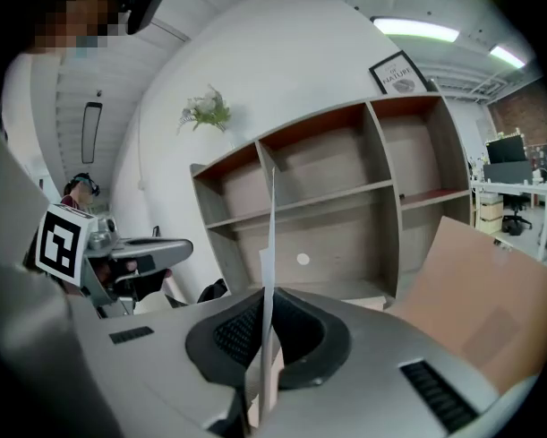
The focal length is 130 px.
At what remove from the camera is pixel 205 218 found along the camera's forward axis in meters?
0.52

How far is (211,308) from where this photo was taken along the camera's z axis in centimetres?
6.8

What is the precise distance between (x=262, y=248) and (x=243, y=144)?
1.370 feet

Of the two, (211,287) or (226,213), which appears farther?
(211,287)

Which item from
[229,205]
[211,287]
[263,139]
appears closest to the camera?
[263,139]

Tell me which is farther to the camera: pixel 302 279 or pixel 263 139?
pixel 302 279

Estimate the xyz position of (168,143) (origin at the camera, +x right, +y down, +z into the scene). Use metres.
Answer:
(-0.745, -0.542, 0.754)

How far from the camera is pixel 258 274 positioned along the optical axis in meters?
0.64

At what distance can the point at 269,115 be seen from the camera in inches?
18.41

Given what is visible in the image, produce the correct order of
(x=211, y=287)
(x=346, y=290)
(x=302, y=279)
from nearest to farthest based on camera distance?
(x=346, y=290), (x=302, y=279), (x=211, y=287)

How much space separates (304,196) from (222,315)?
459 mm

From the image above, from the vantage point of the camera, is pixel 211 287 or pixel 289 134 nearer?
pixel 289 134

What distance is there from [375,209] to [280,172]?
35.2 cm

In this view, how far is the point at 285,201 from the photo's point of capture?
1.475ft

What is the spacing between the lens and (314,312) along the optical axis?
2.58 inches

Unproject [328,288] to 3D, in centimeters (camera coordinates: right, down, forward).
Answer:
(20.7, 26.3, 46.1)

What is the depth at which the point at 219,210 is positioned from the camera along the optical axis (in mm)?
598

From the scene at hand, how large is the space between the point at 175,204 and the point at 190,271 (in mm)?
519

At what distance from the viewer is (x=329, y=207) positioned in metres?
0.44

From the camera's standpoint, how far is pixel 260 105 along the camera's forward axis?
47.3cm

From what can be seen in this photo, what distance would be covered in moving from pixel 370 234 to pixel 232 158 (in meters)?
0.55

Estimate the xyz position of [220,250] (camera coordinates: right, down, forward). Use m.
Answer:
(-0.231, 0.137, 0.564)

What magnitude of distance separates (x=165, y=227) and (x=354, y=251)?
1.30m
